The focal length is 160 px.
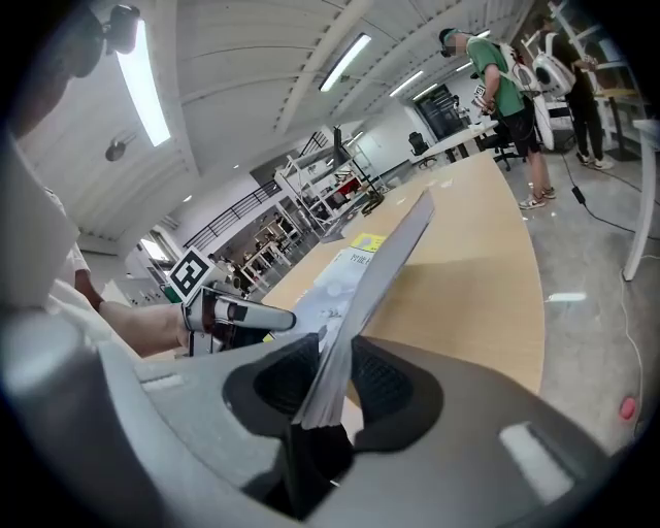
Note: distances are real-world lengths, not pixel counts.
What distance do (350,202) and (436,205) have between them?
9.837 feet

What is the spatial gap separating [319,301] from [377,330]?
10.5cm

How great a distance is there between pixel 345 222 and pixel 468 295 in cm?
69.3

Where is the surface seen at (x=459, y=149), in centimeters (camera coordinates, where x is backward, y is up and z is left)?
(-113.1, 116.1, -130.2)

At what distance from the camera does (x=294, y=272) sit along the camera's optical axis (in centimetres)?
85.6

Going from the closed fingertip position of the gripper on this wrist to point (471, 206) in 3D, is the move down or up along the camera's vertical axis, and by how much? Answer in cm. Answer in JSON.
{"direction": "up", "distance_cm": 18.2}

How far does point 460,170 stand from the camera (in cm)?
47.1

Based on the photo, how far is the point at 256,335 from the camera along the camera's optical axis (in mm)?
206

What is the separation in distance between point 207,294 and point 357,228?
66.0cm

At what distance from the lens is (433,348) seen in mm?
150

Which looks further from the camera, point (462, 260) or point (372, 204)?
point (372, 204)

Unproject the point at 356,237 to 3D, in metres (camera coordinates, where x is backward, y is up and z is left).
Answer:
(-0.641, 0.099, -0.096)

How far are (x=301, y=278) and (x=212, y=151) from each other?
2.990m

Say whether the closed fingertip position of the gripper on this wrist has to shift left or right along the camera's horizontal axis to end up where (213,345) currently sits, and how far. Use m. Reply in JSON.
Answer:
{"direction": "left", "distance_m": 0.155}

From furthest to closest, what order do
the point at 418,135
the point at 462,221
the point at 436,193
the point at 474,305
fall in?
the point at 418,135 → the point at 436,193 → the point at 462,221 → the point at 474,305

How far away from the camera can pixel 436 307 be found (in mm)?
188

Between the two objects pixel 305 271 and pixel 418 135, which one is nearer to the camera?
pixel 305 271

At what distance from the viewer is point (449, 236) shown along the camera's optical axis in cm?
27.3

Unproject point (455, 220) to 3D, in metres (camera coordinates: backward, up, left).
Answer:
(-0.296, 0.094, -0.278)

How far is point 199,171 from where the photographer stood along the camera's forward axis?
6.448 ft

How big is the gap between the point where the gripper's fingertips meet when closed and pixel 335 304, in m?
0.075

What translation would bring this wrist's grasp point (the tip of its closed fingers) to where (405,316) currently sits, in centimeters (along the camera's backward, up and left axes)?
(-10.6, -2.9, -11.5)

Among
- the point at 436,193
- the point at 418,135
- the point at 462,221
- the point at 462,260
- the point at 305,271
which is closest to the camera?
the point at 462,260

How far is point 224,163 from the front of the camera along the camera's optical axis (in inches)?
87.82

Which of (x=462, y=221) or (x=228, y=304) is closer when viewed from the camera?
(x=228, y=304)

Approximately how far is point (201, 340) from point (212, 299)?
0.060 meters

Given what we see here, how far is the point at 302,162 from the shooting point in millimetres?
2699
